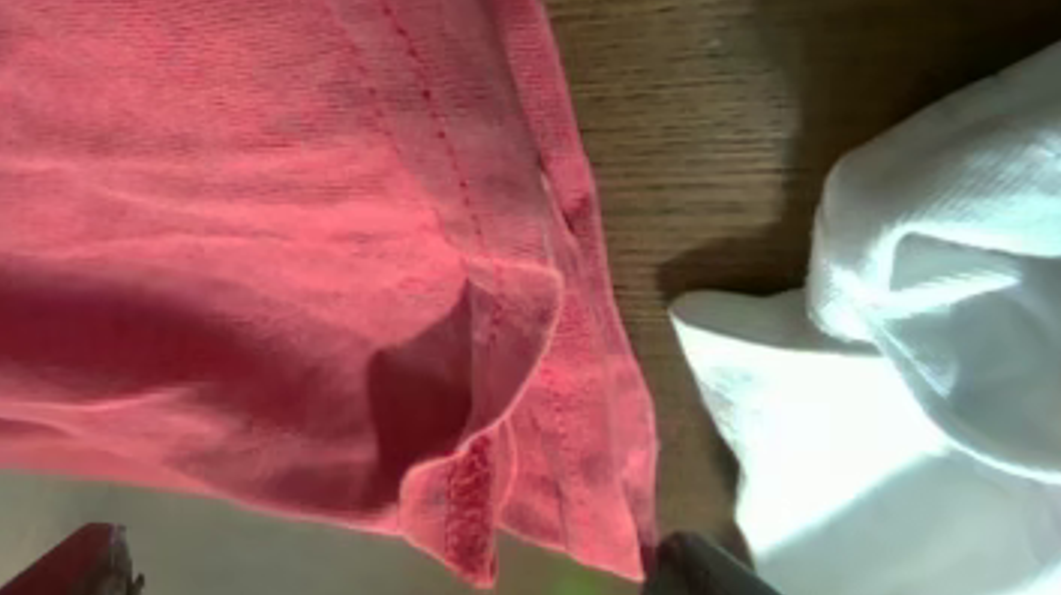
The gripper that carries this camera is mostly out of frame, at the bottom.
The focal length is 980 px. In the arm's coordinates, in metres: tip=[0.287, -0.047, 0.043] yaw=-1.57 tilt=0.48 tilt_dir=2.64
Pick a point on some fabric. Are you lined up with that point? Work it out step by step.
Fabric: pixel (7, 136)
Going straight down, the gripper lands at: (472, 253)
Error right in the image ≈ -0.064 m
Error up in the image ≈ 0.004 m
Image right, in the arm's axes = (cos(yaw), sin(yaw)) = (cos(-1.57), sin(-1.57)) = (0.001, -1.000)
Image up, in the arm's axes = (-sin(yaw), cos(yaw)) = (1.000, 0.001)
Move = error right × image right + error up × image up = -0.064 × (0.001, -1.000) + 0.004 × (1.000, 0.001) = (0.004, 0.064) m
New position = tip + move = (0.287, -0.047) + (0.004, 0.064) = (0.291, 0.017) m
Distance to move = √(0.004² + 0.064²) = 0.064 m
Lined up (within 0.02 m)? 0.064 ≥ 0.02, so no
